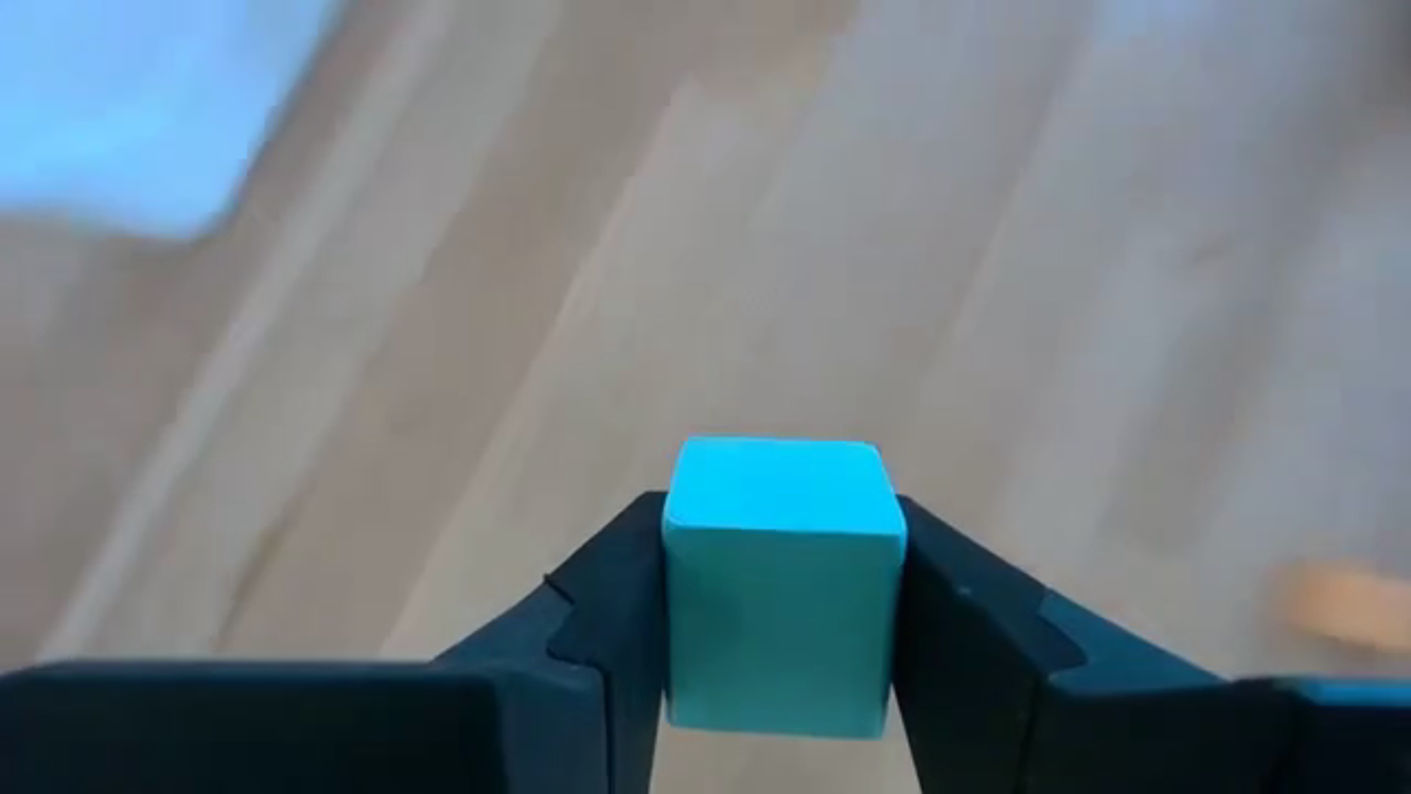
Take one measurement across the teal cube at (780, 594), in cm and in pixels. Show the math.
Actual size: about 4.1 cm
Opposite edges: (774, 734), (788, 439)
Size in pixels = sqrt((788 - 774)^2 + (734 - 439)^2) = 295 px
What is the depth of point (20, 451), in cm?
23.5
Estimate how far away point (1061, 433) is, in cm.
32.0
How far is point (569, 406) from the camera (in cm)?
27.4
